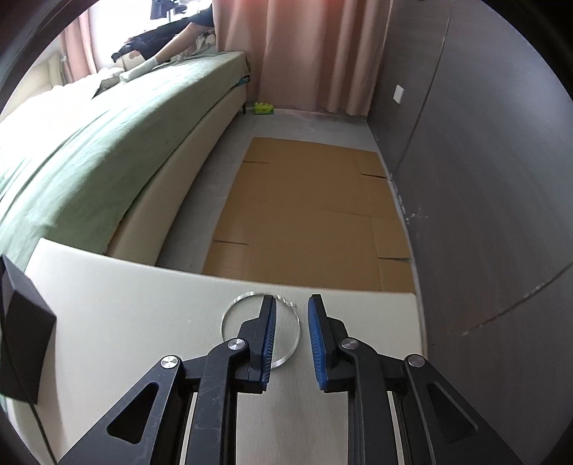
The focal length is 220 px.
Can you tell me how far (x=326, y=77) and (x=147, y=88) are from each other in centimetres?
96.6

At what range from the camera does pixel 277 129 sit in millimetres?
1112

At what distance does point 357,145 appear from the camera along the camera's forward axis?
1067 millimetres

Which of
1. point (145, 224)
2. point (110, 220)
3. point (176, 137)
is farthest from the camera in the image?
point (176, 137)

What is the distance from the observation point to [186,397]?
6.2 cm

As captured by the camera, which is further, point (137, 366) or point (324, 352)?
point (137, 366)

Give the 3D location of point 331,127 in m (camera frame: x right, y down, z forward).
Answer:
(0.248, -0.704, 1.160)

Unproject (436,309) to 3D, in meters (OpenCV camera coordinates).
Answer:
(0.419, 0.180, 0.512)

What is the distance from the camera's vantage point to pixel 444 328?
1.492ft

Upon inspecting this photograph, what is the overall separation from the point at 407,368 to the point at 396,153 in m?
1.011

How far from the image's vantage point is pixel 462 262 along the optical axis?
43.5cm

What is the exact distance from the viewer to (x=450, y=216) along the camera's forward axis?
49.9cm

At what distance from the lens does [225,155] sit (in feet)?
3.100

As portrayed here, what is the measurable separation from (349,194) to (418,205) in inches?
10.95

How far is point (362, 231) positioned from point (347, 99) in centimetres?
94.9

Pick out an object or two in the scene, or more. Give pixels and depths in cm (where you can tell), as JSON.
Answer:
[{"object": "thin silver ring bangle", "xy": [229, 311]}, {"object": "green-covered bed", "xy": [90, 151]}, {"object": "white table", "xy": [143, 314], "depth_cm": 13.0}, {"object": "dark wall", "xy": [484, 179]}]

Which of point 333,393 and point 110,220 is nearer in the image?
point 333,393

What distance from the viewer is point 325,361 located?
0.244 ft
